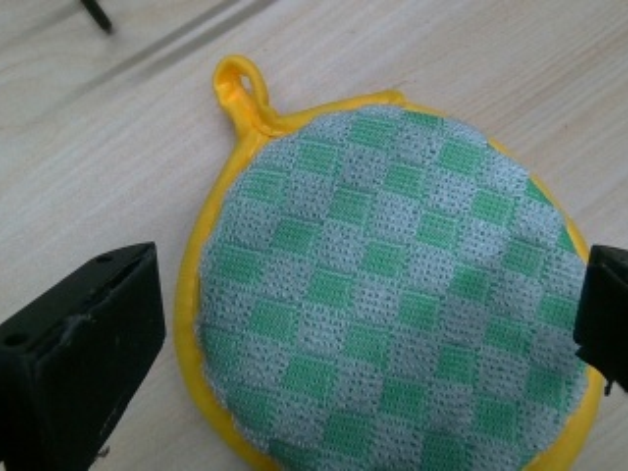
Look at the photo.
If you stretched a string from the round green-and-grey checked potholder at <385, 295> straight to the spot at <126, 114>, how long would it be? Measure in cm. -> 10.6 centimeters
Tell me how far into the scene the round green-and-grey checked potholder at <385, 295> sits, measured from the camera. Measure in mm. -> 107 millimeters
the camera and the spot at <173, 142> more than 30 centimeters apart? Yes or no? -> No
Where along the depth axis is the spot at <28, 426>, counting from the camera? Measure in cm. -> 5.7 centimeters
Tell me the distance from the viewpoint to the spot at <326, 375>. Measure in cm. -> 10.4 centimeters
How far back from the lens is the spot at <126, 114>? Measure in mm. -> 146 millimeters
